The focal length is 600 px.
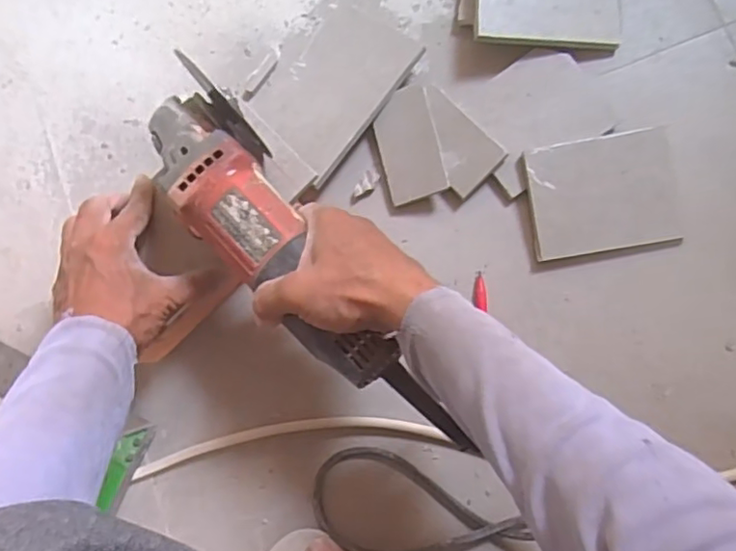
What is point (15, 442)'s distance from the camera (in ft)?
1.077

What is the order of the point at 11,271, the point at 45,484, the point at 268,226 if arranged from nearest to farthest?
the point at 45,484, the point at 268,226, the point at 11,271

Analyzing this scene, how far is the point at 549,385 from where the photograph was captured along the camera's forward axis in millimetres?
296

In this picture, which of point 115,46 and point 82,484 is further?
point 115,46

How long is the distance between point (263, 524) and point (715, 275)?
42.3 cm

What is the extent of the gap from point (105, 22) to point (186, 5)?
0.269ft

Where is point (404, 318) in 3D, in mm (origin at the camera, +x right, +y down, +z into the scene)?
(20, 24, 336)

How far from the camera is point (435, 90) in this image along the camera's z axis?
0.502 m

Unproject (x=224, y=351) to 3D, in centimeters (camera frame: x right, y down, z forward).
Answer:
(-12.8, 6.7, 53.6)

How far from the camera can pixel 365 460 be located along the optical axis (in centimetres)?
50.4

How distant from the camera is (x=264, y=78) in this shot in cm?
54.7

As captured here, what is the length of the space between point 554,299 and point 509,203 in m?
0.088

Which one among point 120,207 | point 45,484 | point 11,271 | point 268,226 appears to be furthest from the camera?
point 11,271

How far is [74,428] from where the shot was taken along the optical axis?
358 millimetres

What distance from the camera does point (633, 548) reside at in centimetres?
24.3

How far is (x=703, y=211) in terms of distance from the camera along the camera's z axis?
0.477 meters

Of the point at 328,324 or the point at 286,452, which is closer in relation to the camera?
the point at 328,324

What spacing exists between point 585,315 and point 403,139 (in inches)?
8.27

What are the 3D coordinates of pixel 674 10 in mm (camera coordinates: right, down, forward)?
(256, -222, 502)

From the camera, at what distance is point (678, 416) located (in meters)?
0.477

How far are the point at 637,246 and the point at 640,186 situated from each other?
4.8 centimetres

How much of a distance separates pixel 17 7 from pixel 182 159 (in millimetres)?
340
